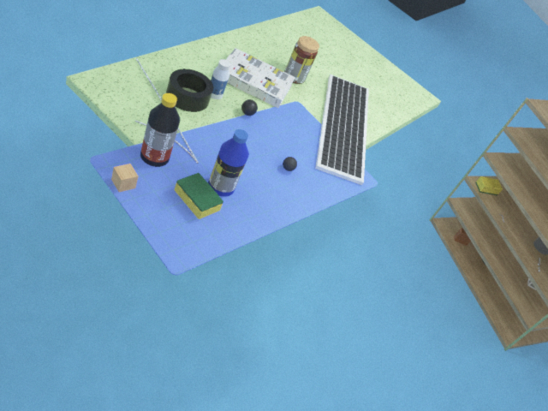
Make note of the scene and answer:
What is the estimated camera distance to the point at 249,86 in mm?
1610

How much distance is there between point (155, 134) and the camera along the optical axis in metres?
1.262

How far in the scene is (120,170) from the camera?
4.056 feet

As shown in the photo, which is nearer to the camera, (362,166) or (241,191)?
(241,191)

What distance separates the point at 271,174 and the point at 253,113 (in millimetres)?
198

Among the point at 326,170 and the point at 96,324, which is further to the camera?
the point at 96,324

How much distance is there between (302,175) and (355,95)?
0.424m

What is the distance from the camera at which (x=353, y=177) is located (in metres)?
1.511

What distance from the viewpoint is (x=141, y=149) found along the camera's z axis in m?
1.324

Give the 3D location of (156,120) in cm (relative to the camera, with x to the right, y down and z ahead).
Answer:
(-24.7, -17.9, 124.3)

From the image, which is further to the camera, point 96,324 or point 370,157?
point 370,157

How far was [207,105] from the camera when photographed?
1.531 metres

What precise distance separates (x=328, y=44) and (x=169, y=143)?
2.858 feet

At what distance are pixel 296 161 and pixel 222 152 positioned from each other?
0.255 meters

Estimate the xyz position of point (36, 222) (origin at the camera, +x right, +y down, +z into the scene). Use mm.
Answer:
(-801, 56, 1992)

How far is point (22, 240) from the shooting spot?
6.332 ft

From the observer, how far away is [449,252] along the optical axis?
2.562m
